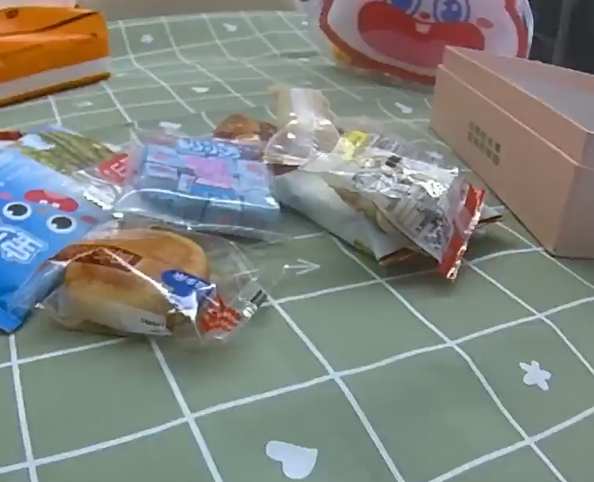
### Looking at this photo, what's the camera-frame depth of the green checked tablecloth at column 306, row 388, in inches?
Relative to the camera, the green checked tablecloth at column 306, row 388 sits at a depth of 7.3 in.

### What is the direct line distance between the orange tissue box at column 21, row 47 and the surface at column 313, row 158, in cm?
The surface at column 313, row 158 lies at a distance from the orange tissue box at column 21, row 47 of about 32.1 cm.

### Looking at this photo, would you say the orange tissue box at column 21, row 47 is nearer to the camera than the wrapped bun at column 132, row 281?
no

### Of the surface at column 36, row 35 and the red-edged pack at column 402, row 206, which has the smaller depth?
Between the red-edged pack at column 402, row 206 and the surface at column 36, row 35, the nearer to the camera turns out to be the red-edged pack at column 402, row 206.

